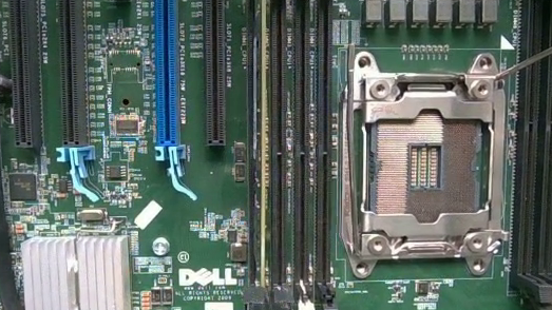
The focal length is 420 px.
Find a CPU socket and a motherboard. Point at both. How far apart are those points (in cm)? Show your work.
CPU socket: at (423, 136), depth: about 18.9 cm
Motherboard: at (245, 99), depth: about 18.9 cm
Offset in the image plane: about 8.3 cm
Depth offset = 18.9 - 18.9 = 0.0 cm
Straight-line distance = sqrt(offset in the image plane^2 + depth offset^2) = sqrt(8.3^2 + 0.0^2) = 8.3 cm
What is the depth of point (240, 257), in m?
0.19
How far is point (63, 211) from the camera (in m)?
0.19
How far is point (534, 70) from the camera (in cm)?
18.9
